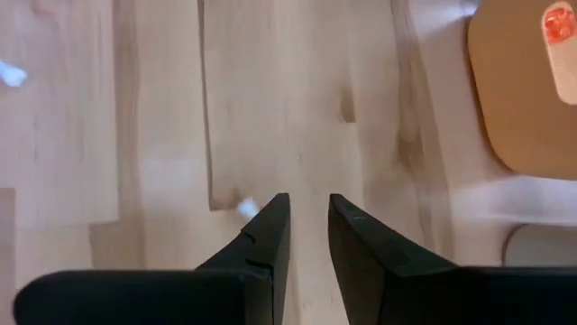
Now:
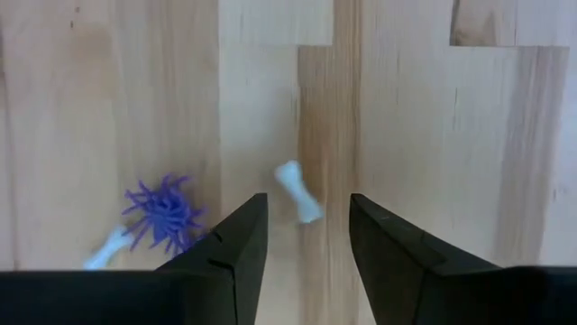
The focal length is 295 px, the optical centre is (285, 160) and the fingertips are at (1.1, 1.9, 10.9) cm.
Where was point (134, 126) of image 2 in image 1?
out of view
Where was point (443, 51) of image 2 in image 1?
[205, 215]
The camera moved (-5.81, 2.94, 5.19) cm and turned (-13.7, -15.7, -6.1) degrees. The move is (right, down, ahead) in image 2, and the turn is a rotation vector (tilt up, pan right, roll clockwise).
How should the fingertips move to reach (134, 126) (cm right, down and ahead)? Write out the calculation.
In image 1: out of view, so can't triangulate
Estimated depth ≈ 11.8 cm
Right of the camera = (x − centre x) × depth ÷ focal length = (134 − 285) × 11.8 ÷ 295 = -6.0 cm
Down from the camera = (y − centre y) × depth ÷ focal length = (126 − 160) × 11.8 ÷ 295 = -1.4 cm
From the fingertips = (right, down, depth) − fingertips = (-6.0, -1.4, 11.8) − (1.1, 1.9, 10.9) = (-7.1, -3.3, 0.9) cm
Between the fingers? no
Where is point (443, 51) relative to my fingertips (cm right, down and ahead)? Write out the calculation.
In image 1: (205, 215)
Lens distortion: small
Without the rotation = (205, 215) rotated by (13.7, 15.7, 6.1) degrees = (287, 139)
Disparity in x = 287 − 443 = -156 px
Pixels from centre = 287 − 285 = 2 px
Depth = (focal length × move right − pixels from centre × move ahead) ÷ disparity = (295 × (-5.81) − 2 × 5.19) ÷ (-156) = (-1713.95 − 10.38) ÷ (-156) = -1724.33 ÷ (-156) = 11.1 cm
Right of the camera = (x − centre x) × depth ÷ focal length = (443 − 285) × 11.1 ÷ 295 = 5.9 cm
Down from the camera = (y − centre y) × depth ÷ focal length = (51 − 160) × 11.1 ÷ 295 = -4.1 cm
From the fingertips = (right, down, depth) − fingertips = (5.9, -4.1, 11.1) − (1.1, 1.9, 10.9) = (4.8, -6.0, 0.2) cm
Between the fingers? no
